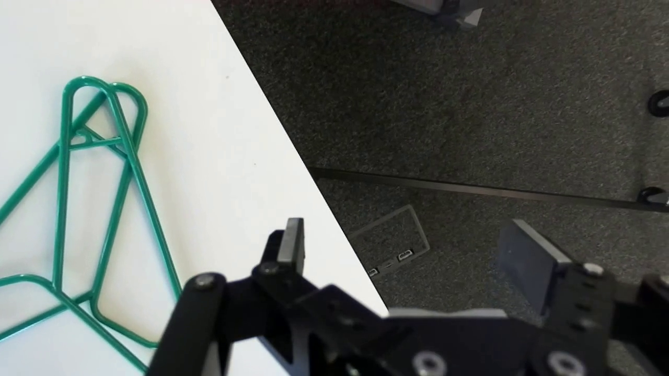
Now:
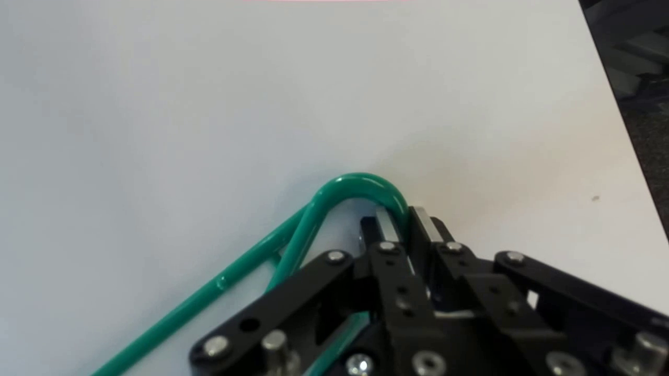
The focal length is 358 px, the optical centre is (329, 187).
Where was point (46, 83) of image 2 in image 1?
out of view
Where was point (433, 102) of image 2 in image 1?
[136, 36]
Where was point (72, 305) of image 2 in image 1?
out of view
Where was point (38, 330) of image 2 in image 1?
out of view
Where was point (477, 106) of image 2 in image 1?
[159, 37]
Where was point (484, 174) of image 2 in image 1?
[170, 71]
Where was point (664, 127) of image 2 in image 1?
[470, 36]
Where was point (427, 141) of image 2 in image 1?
[138, 56]
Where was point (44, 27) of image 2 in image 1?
out of view
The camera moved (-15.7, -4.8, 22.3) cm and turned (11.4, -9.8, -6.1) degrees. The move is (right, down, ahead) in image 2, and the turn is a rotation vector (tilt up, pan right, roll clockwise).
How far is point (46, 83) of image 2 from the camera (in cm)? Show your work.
Same point in image 1: out of view, so can't triangulate
Depth ≈ 16.9 cm
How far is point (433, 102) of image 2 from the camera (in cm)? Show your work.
Same point in image 1: (136, 36)
Lens distortion: small
Without the rotation = (136, 36) rotated by (-11.4, 9.8, 6.1) degrees = (229, 108)
Shift in x = 229 - 433 = -204 px
Pixels from centre = 229 - 329 = -100 px
Depth = (focal length * move right - pixels from centre * move ahead) / shift = (358 * (-15.7) - (-100) * 22.3) / (-204) = (-5620.6 - (-2230)) / (-204) = -3390.6 / (-204) = 16.6 cm
